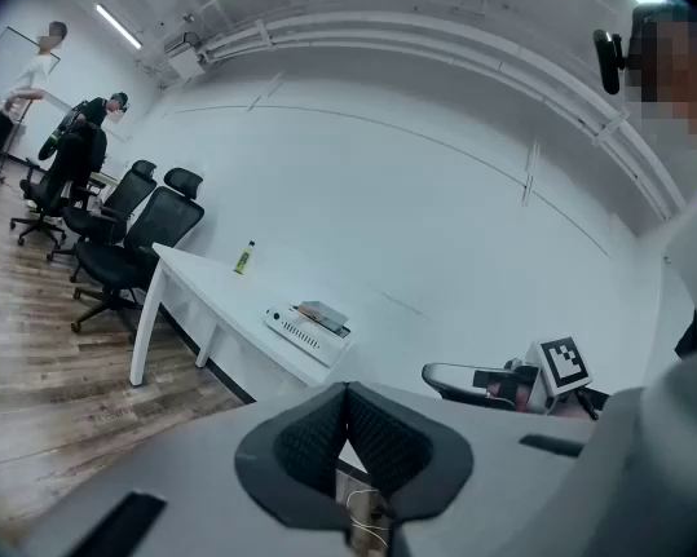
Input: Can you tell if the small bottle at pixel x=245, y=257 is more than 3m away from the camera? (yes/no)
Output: no
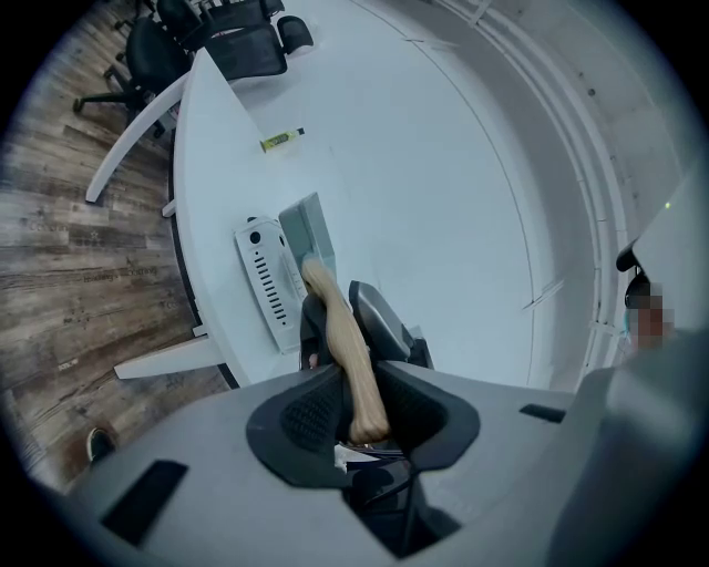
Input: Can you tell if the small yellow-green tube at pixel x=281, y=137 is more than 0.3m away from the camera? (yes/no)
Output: yes
